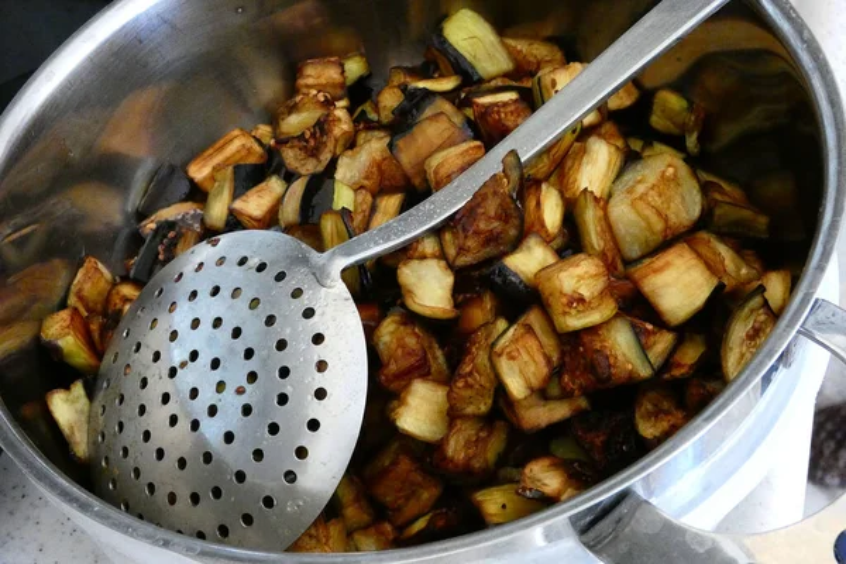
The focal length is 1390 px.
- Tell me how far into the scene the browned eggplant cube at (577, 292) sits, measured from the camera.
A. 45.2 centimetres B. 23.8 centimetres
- A. 45.2 centimetres
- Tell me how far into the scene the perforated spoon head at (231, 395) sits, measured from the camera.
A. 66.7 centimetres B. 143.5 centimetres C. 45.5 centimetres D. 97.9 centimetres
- C. 45.5 centimetres
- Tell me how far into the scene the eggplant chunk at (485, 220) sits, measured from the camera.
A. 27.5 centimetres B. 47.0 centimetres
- B. 47.0 centimetres
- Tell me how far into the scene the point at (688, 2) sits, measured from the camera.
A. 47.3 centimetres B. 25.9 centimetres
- A. 47.3 centimetres
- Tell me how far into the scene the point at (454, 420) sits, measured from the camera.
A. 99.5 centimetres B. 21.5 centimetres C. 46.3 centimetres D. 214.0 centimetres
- C. 46.3 centimetres
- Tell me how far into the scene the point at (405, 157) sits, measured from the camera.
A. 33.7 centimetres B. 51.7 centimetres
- B. 51.7 centimetres
